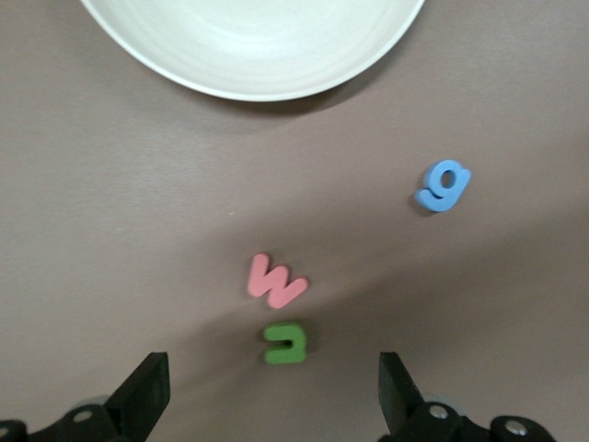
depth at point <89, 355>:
20.9 cm
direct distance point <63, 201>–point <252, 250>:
11.0 cm
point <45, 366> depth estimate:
20.7 cm
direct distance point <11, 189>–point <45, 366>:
10.4 cm
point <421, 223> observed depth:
22.5 cm
